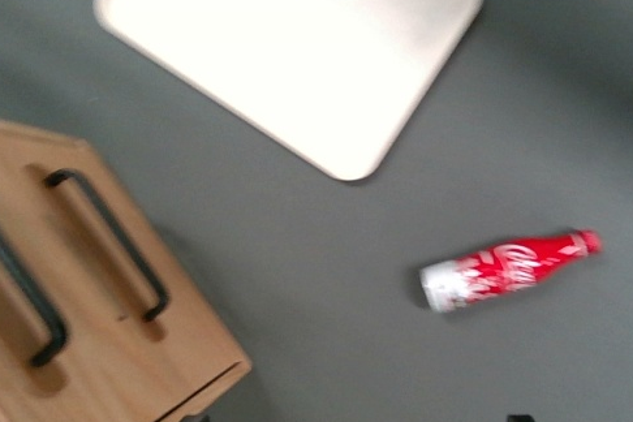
### Moving a pointer rightward across the image, is the handle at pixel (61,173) reached after the bottle at pixel (513,265)?
no

### If a hand at the photo's centre reaches for the handle, does it go left or right?
left

### After a quarter turn clockwise of the image, which of the bottle at pixel (513,265) or the handle lies closer to the right edge?
the handle

